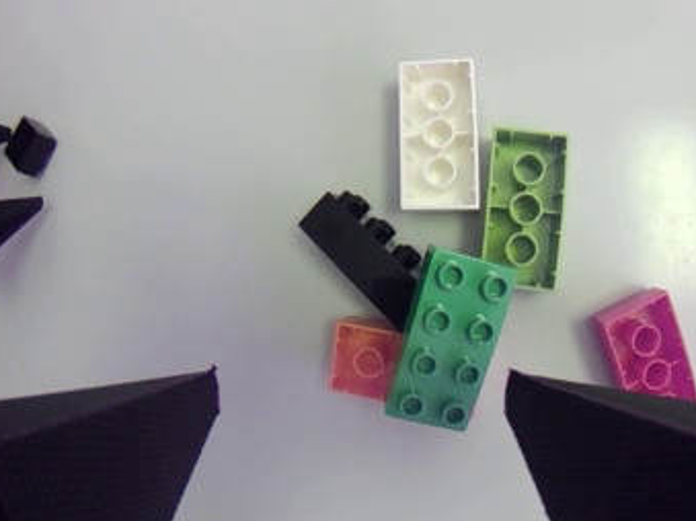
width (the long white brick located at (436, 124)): 3 cm
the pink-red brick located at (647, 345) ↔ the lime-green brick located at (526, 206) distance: 8 cm
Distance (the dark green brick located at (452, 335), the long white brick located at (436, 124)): 8 cm
